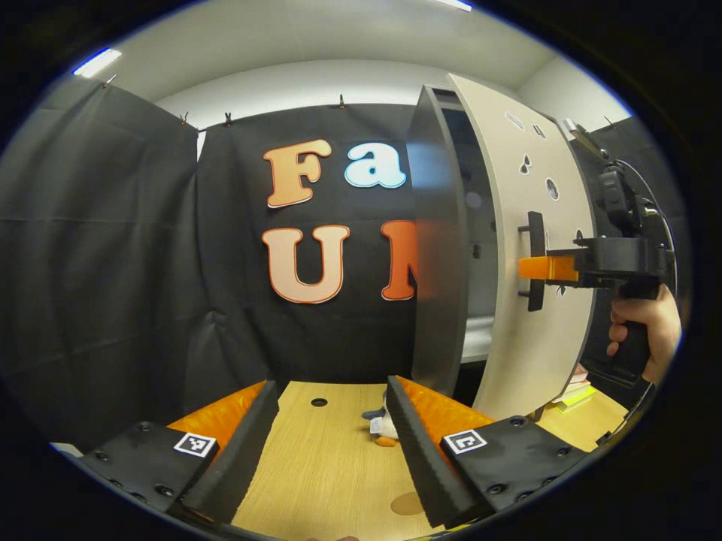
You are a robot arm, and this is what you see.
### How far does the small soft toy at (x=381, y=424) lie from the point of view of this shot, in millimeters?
507 millimeters or so.

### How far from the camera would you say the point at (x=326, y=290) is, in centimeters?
I'd estimate 87.9 centimeters.

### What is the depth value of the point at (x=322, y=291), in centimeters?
About 88.0 centimeters from the camera.

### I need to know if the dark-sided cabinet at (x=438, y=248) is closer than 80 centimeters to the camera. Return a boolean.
True

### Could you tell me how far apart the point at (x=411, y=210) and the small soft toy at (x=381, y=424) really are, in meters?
Best guess: 0.802 meters.

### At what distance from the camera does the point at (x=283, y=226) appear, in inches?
35.0 inches, roughly.

